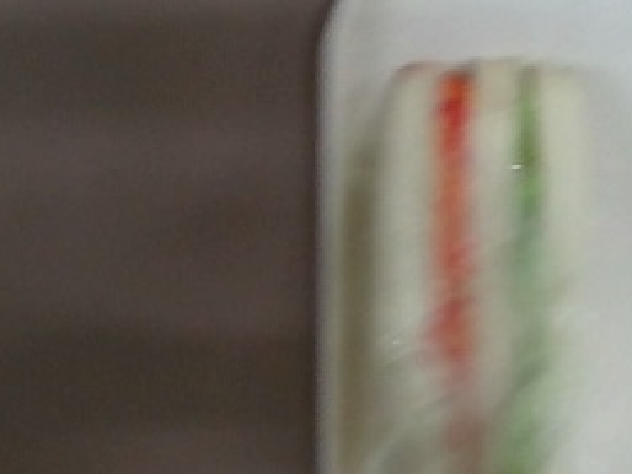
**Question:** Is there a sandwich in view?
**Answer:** yes

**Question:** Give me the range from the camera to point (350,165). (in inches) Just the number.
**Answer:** 10.9

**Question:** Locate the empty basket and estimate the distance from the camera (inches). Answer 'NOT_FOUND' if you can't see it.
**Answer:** NOT_FOUND

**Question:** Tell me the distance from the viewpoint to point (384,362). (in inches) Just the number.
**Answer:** 9.4

